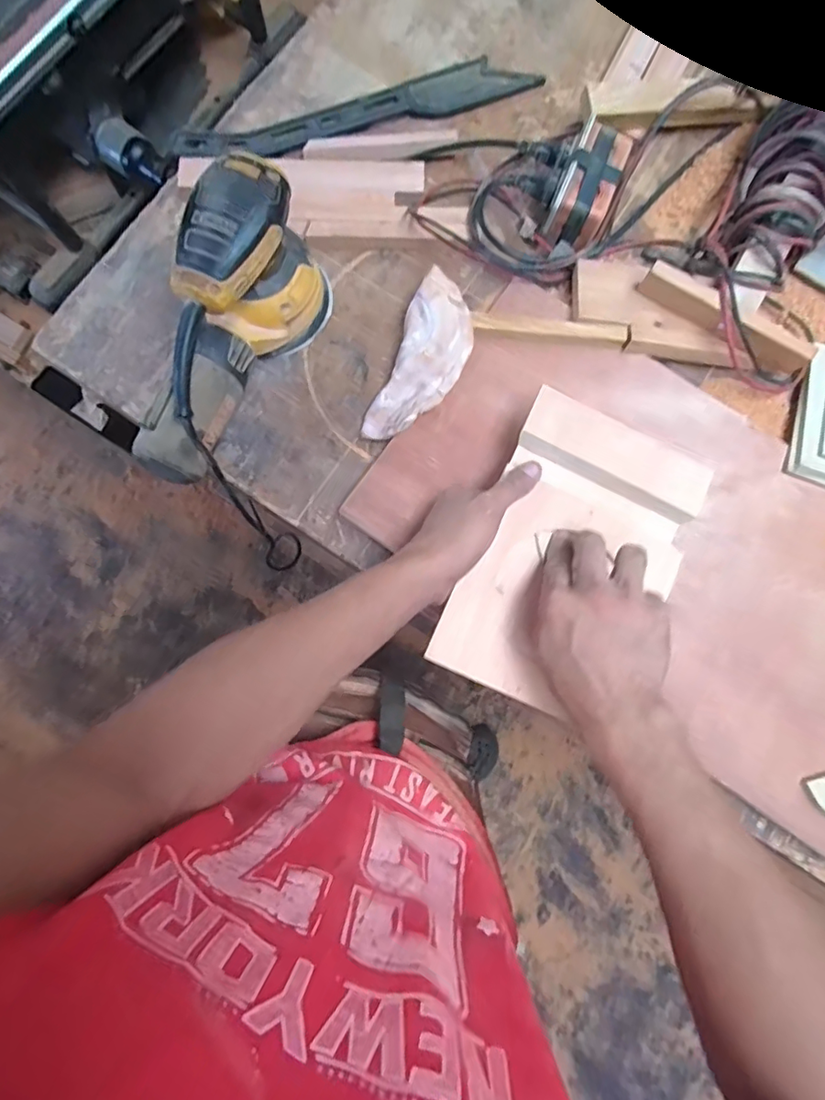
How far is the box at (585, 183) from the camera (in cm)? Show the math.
Edges: (603, 125), (552, 249)
Physical span ≈ 13.5 cm
Span in the image = √((603 - 552)² + (249 - 125)²) = 134 px
Focal length ≈ 550 px
Depth = focal length · physical span / span in the image = 550 · 13.5 / 134 = 55.4 cm
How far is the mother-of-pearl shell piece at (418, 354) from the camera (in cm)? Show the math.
Edges: (438, 267), (369, 441)
Physical span ≈ 17.8 cm
Span in the image = √((438 - 369)² + (441 - 267)²) = 187 px
Depth = focal length · physical span / span in the image = 550 · 17.8 / 187 = 52.4 cm
